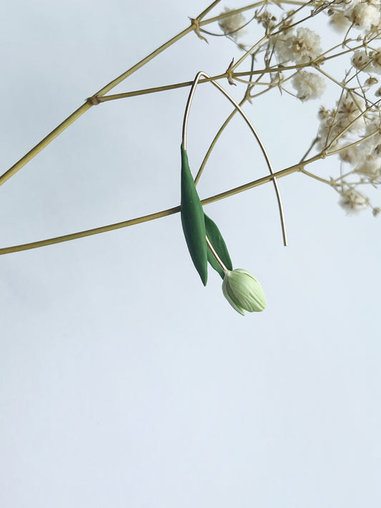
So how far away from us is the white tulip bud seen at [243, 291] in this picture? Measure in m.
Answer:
0.197 meters
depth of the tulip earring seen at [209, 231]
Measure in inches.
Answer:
8.3 inches
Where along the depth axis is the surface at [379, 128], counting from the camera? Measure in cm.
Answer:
21.5 centimeters
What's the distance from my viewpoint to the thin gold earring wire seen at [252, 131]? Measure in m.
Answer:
0.209 meters
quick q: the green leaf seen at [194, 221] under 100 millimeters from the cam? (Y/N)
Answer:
N
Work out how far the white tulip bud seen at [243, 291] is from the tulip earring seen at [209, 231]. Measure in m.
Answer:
0.021 meters
